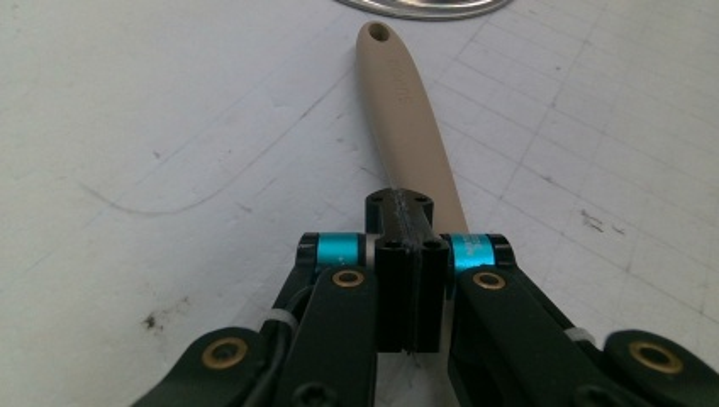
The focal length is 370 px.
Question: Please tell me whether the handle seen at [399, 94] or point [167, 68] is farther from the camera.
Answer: Point [167, 68]

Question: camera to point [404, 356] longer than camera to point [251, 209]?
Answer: No

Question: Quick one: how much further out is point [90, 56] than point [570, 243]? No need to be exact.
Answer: 25 millimeters

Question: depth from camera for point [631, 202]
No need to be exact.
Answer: 139 millimeters

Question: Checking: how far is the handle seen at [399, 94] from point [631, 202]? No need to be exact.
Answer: 98 millimeters

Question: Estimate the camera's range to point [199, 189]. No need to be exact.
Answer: 125 millimeters

